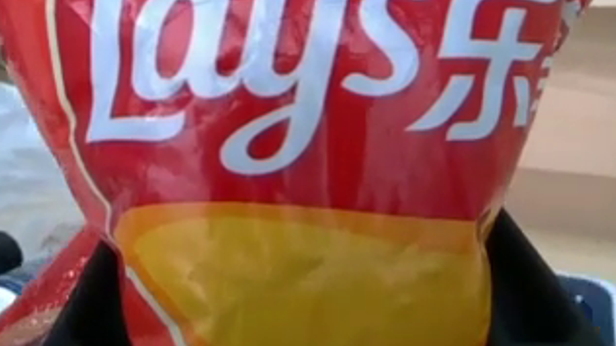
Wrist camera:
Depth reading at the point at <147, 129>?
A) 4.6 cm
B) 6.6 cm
B) 6.6 cm
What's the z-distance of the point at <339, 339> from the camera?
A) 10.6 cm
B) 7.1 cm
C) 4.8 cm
B) 7.1 cm
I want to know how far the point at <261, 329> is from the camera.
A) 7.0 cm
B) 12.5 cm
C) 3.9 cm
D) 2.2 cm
A) 7.0 cm
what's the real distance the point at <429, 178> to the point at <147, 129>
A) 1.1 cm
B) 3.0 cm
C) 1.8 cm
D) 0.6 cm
B) 3.0 cm
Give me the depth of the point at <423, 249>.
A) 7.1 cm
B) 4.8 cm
A) 7.1 cm
